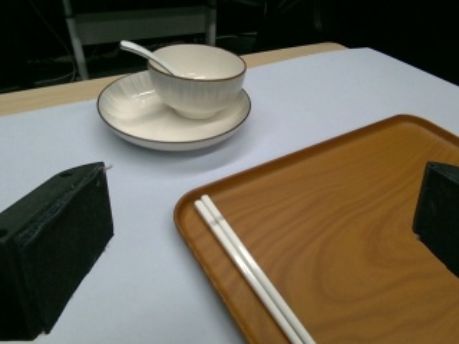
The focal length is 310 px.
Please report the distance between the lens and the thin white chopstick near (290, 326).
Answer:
8.4 inches.
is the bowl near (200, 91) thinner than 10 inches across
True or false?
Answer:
True.
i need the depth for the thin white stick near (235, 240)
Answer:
10.1 inches.
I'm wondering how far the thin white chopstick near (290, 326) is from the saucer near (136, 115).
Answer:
11.6 inches.
